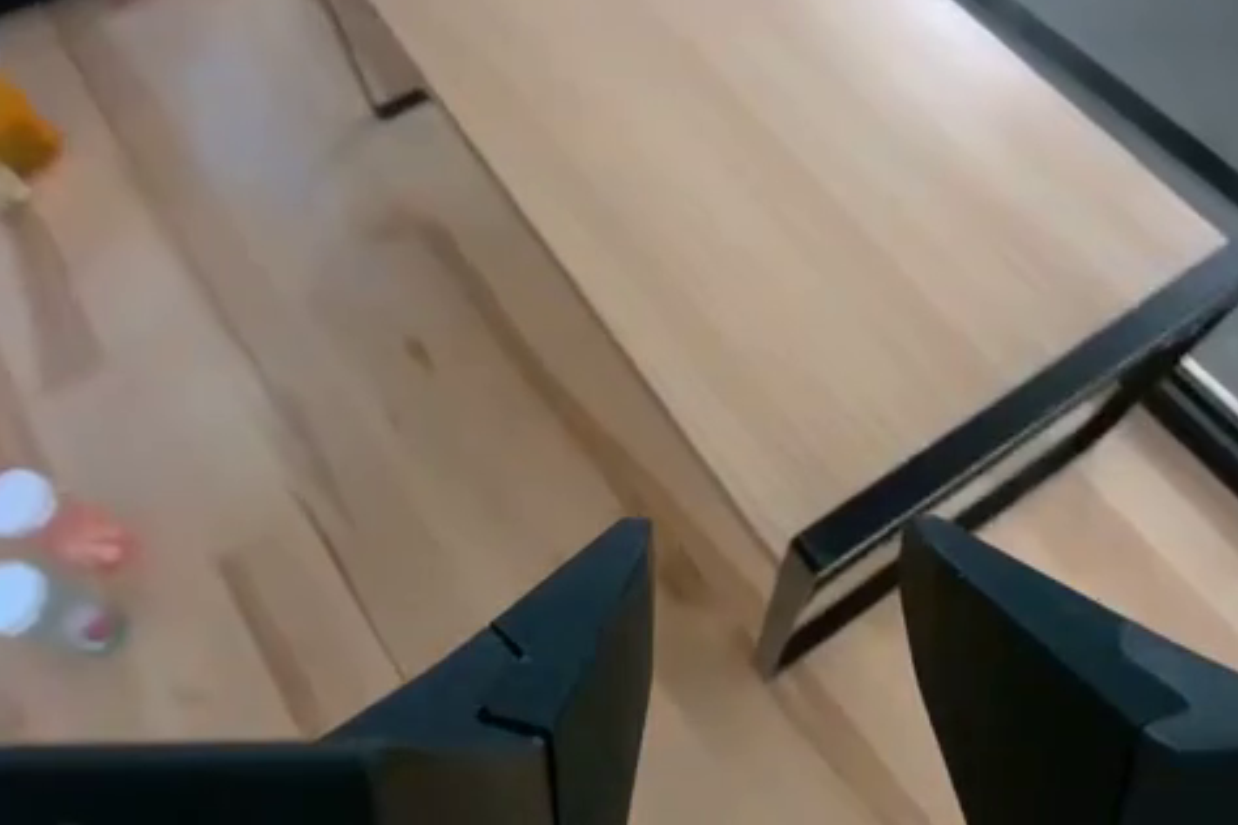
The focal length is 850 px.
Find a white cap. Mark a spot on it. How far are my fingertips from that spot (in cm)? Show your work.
Where the fingertips would meet: pixel (799, 561), depth ≈ 10.9 cm
White cap: pixel (3, 601), depth ≈ 31.1 cm
Ahead = object depth - fingertip depth = 31.1 - 10.9 = 20.2 cm
Right of the fingertips ≈ -27.4 cm
Down from the fingertips ≈ 5.0 cm
Distance = √(ahead² + right² + down²) = √(20.2² + (-27.4)² + 5.0²) = 34.4 cm
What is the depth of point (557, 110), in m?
0.309
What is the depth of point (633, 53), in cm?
32.2
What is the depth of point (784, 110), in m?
0.310
